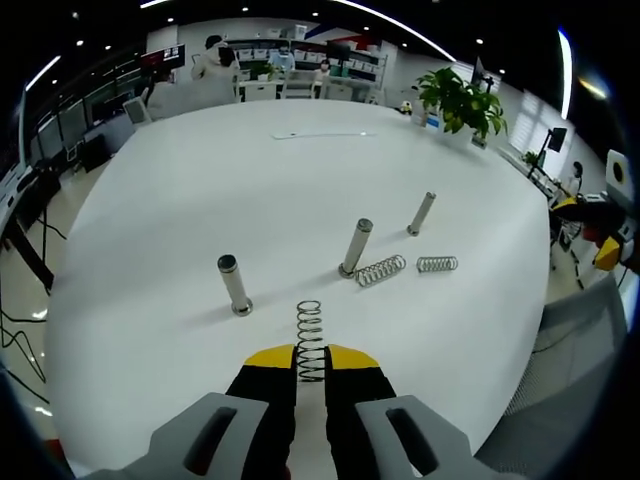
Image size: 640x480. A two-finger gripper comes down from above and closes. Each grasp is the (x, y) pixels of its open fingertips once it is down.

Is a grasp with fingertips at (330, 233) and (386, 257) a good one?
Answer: Yes

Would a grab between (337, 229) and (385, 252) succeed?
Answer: Yes

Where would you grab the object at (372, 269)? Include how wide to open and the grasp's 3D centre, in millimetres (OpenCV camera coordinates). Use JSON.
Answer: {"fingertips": [[350, 238], [363, 263]], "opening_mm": 28, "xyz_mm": [34, 1, 172]}

